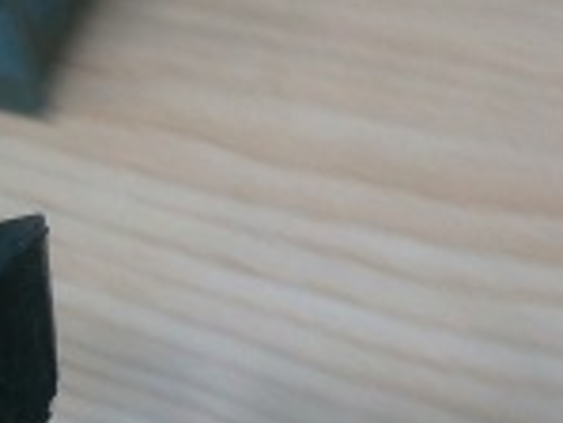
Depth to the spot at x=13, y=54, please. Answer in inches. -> 7.2
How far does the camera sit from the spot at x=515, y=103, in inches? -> 7.5
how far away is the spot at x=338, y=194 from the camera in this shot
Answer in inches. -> 6.8
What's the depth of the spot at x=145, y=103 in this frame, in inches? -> 7.6
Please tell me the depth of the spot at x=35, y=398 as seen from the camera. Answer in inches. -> 3.5
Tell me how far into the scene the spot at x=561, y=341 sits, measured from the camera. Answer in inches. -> 5.8
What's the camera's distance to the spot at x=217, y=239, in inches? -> 6.5
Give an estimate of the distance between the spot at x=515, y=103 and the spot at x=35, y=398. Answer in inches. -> 5.4
